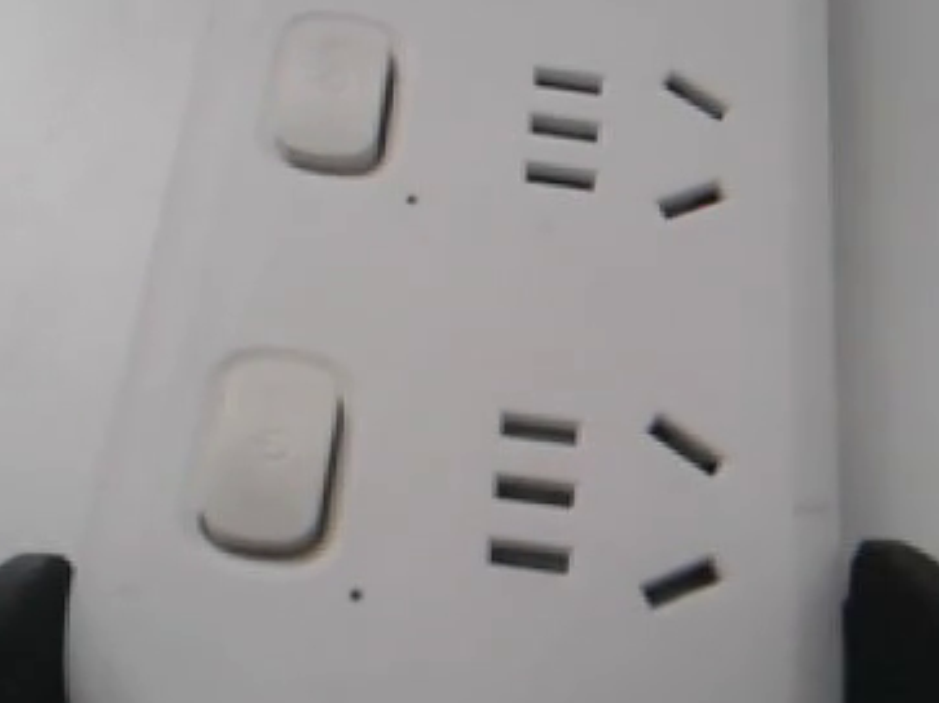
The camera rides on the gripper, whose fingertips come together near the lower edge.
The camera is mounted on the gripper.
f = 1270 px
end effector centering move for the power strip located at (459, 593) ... 0.000 m to the left, 0.013 m up
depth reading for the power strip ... 0.112 m
